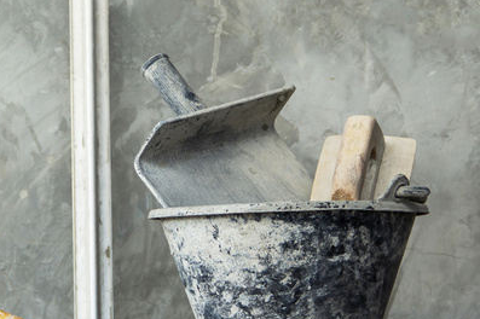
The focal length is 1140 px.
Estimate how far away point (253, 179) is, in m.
1.435
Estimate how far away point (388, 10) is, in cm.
173.8
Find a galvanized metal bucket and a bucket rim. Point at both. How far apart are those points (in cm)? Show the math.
Galvanized metal bucket: pixel (288, 279), depth ~ 127.4 cm
Bucket rim: pixel (289, 209), depth ~ 125.9 cm
Difference across the image ~ 7.8 cm
Depth difference = 127.4 - 125.9 = 1.5 cm
Total distance = sqrt(difference across the image**2 + depth difference**2) = sqrt(7.8**2 + 1.5**2) = 7.9 cm
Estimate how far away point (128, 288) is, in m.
1.734
